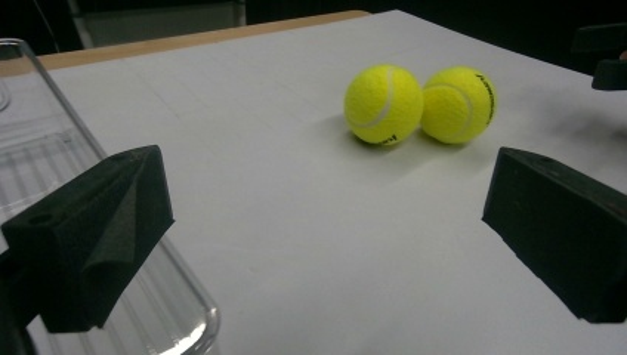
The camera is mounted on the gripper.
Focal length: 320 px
Verify: width of the ball @ x=383, y=104 > 5 centimetres?
yes
What's the camera depth reading for the ball @ x=383, y=104?
24.5 centimetres
